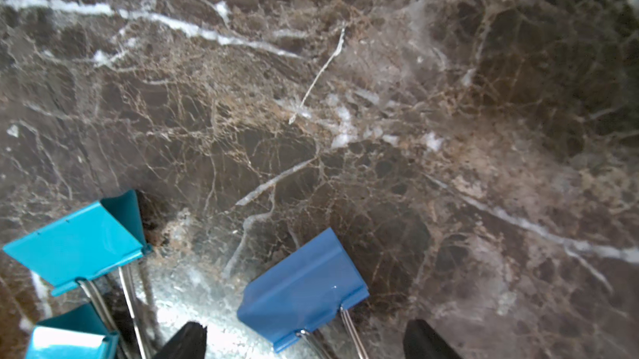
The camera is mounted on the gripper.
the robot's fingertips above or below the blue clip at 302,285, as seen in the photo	Below.
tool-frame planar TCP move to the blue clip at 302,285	Left 0 millimeters; up 4 millimeters.
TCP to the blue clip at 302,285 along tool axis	20 millimeters.
